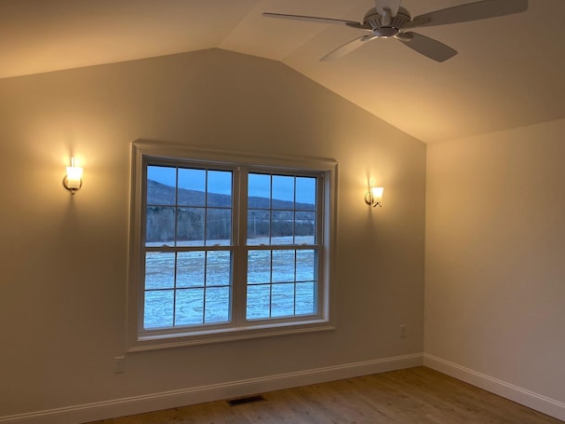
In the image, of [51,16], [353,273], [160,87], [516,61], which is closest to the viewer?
[51,16]

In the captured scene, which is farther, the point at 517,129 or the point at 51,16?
the point at 517,129

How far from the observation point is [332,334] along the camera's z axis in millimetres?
4045

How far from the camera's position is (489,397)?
370cm

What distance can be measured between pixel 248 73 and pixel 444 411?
3301 mm

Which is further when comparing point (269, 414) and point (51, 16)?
point (269, 414)

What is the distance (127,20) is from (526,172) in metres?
3.31

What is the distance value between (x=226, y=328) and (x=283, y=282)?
2.27ft

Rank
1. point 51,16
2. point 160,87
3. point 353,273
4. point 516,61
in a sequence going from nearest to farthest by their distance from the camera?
1. point 51,16
2. point 516,61
3. point 160,87
4. point 353,273

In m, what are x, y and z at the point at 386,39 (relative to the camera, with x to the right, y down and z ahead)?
(0.77, -1.27, 3.09)

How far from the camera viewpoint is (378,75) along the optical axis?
359 centimetres

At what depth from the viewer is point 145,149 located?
3312 millimetres

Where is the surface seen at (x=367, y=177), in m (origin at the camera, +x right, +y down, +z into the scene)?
(0.86, -0.35, 4.26)

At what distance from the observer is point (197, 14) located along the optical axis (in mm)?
2717

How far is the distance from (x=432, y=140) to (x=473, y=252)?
1249mm

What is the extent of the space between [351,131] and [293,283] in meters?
1.61

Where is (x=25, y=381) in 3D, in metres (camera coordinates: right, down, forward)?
(-1.80, 1.18, 2.92)

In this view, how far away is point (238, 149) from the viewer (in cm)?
367

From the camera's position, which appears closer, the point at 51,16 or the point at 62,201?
the point at 51,16

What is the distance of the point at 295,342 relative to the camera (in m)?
3.89

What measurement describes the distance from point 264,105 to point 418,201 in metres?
1.99

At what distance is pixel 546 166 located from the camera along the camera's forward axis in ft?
11.3

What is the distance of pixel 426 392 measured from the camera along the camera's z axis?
3.78 m
